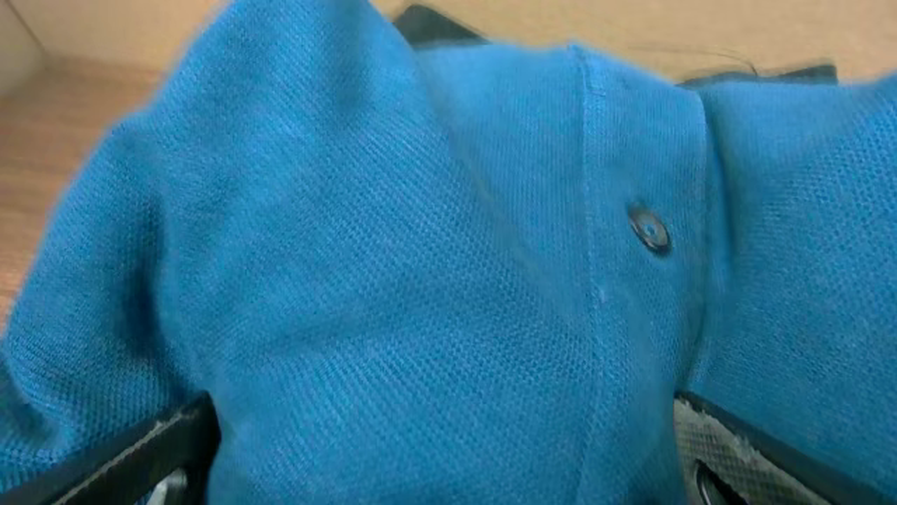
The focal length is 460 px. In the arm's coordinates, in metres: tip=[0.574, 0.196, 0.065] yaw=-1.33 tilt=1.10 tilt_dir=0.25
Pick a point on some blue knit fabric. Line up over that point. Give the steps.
Blue knit fabric: pixel (344, 253)
Going straight down, the gripper lands at: (444, 415)
Error right in the picture ~ -0.017 m
Error up in the picture ~ 0.016 m
Picture right, in the arm's axes = (cos(yaw), sin(yaw)) = (cos(-1.33), sin(-1.33)) = (0.238, -0.971)
Picture up, in the arm's axes = (-sin(yaw), cos(yaw)) = (0.971, 0.238)
Move = error right * picture right + error up * picture up = -0.017 * (0.238, -0.971) + 0.016 * (0.971, 0.238) = (0.011, 0.020) m
Goal = tip + move = (0.574, 0.196) + (0.011, 0.020) = (0.585, 0.216) m
Distance to move = sqrt(0.011**2 + 0.020**2) = 0.023 m
Lined up to begin with (within 0.02 m)? 0.023 >= 0.02, so no
